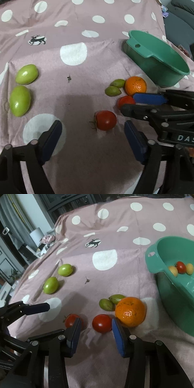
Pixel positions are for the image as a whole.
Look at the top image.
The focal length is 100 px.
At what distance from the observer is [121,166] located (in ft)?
0.376

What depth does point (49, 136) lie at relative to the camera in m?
0.078

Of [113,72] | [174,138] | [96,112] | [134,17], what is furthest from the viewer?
[134,17]

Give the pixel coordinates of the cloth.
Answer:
(69, 29)

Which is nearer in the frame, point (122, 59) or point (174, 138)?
point (174, 138)

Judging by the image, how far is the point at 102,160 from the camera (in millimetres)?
119

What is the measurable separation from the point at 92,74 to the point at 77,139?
13.3 centimetres

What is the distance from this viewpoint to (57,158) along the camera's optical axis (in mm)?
110

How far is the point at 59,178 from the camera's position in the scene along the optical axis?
0.091 m

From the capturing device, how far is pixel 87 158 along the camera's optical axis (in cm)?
11.9

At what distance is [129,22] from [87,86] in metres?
0.556

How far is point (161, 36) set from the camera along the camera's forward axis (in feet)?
1.635

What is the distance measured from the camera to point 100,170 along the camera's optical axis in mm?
109

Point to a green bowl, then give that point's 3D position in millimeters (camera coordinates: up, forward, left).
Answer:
(158, 65), at (64, 173, -127)

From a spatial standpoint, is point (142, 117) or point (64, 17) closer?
point (142, 117)

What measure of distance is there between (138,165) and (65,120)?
0.132 metres

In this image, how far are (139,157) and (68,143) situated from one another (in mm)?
96

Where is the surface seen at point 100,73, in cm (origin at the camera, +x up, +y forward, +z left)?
(5.0, 21.2, -0.6)

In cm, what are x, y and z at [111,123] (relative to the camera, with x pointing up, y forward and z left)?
(-3.7, 13.4, -1.9)
